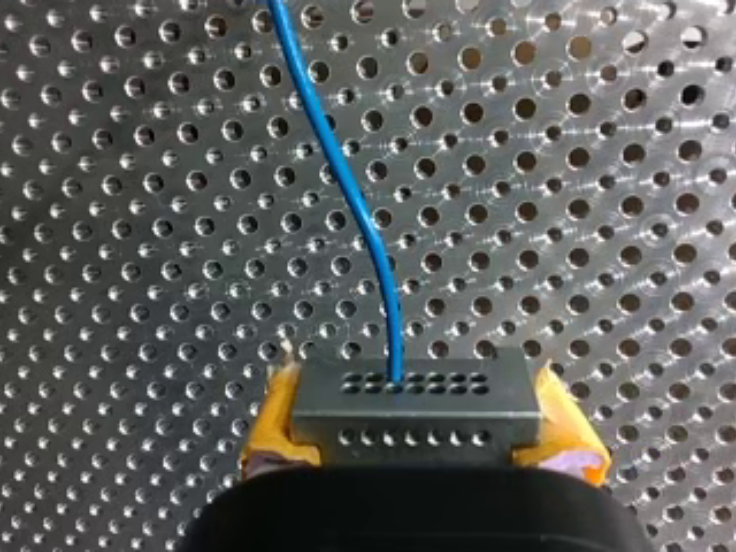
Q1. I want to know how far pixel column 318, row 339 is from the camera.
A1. I'd estimate 31 cm.

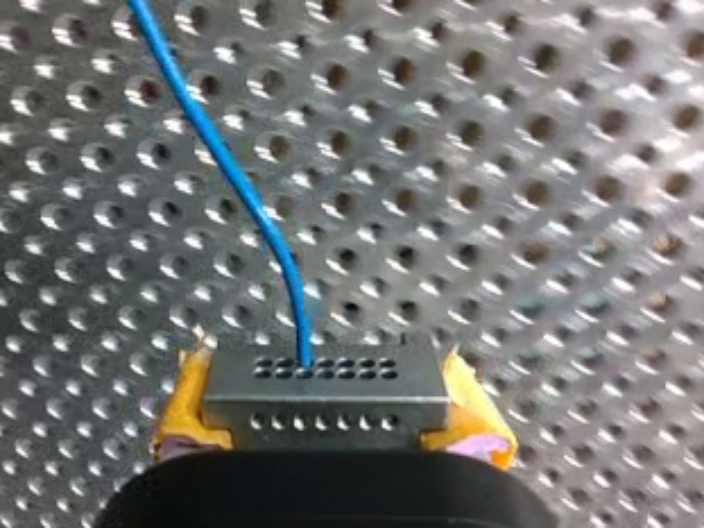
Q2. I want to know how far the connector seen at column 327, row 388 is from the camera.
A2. I'd estimate 12 cm.

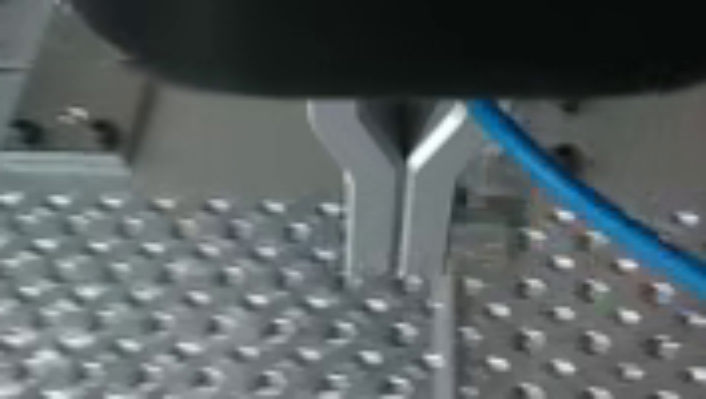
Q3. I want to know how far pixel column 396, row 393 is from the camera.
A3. I'd estimate 38 cm.

